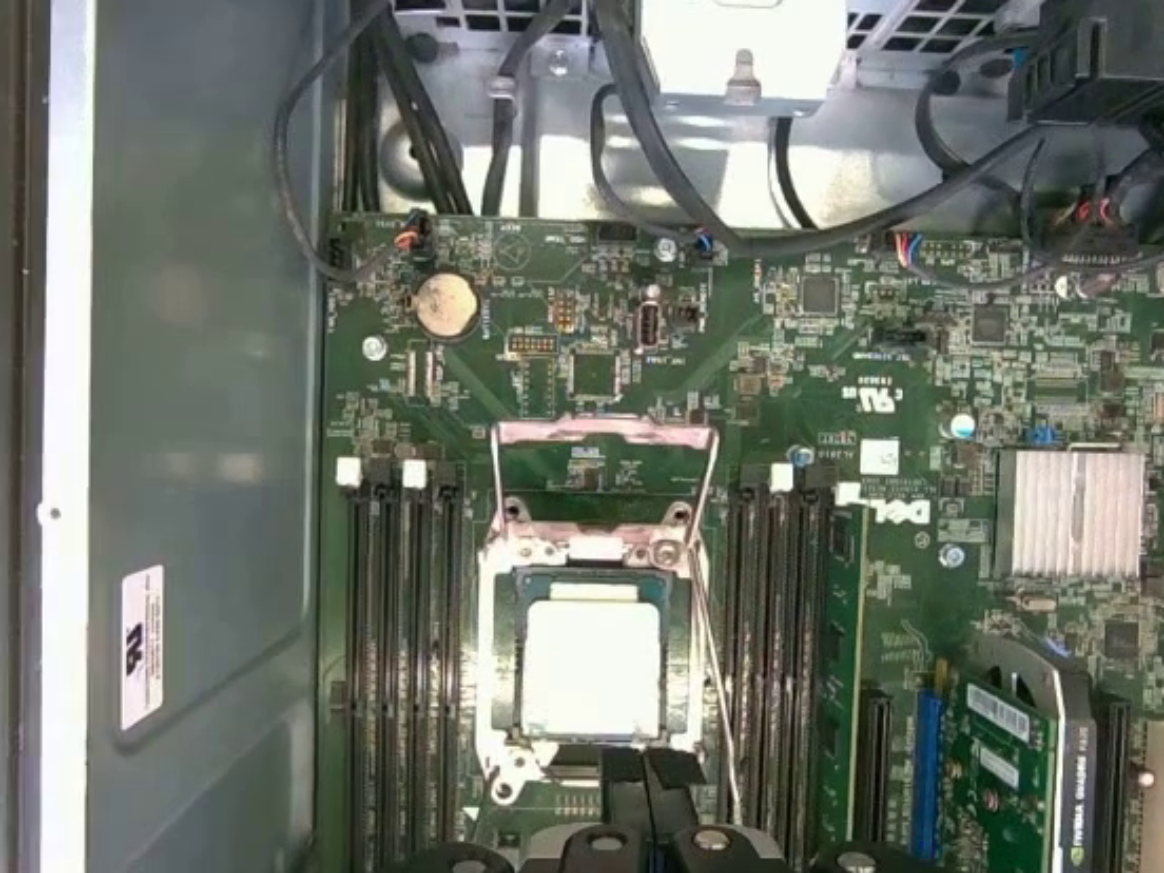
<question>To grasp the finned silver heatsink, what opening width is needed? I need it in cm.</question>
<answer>4.7 cm</answer>
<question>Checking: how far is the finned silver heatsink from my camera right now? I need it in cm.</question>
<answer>27.7 cm</answer>
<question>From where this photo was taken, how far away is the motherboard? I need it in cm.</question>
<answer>27.4 cm</answer>
